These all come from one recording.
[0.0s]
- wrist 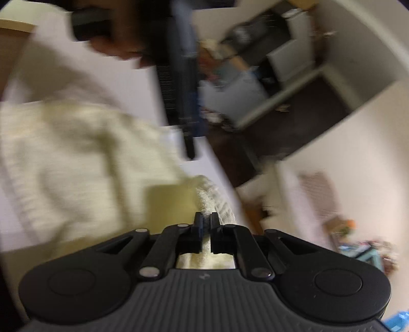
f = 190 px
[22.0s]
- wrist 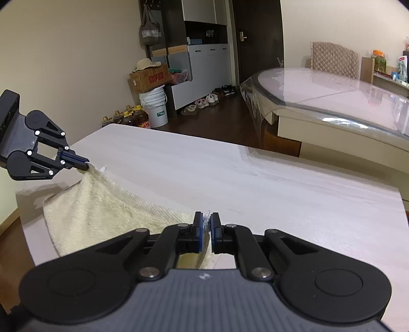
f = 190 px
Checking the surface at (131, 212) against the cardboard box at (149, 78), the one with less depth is the surface at (131, 212).
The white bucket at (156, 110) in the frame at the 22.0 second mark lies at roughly 200 centimeters from the camera.
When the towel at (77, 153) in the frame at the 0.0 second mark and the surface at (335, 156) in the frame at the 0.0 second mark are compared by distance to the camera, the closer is the towel at (77, 153) in the frame at the 0.0 second mark.
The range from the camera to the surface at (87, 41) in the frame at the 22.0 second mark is 127 centimeters.
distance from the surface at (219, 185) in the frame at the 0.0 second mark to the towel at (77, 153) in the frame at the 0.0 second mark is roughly 29 centimeters
